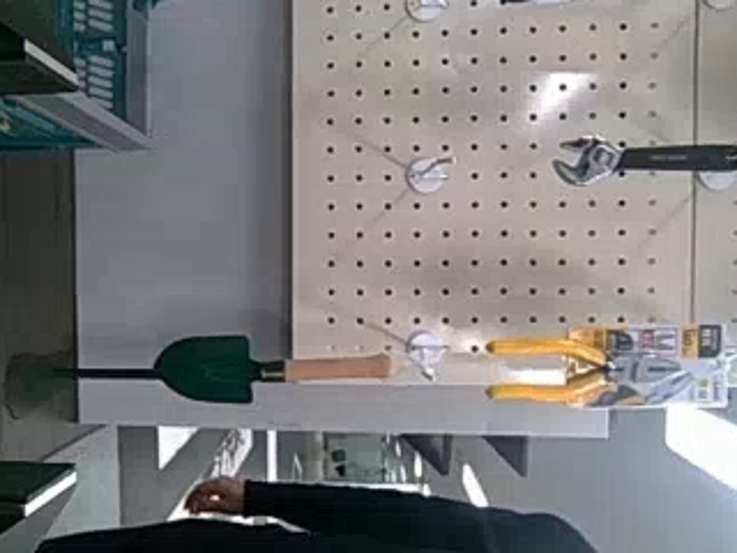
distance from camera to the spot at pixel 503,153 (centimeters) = 51.3
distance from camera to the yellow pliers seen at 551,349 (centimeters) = 42.5
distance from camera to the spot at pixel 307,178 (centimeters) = 50.9
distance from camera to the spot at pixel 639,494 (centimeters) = 270.9
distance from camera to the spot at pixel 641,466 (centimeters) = 271.3
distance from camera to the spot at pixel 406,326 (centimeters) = 51.2
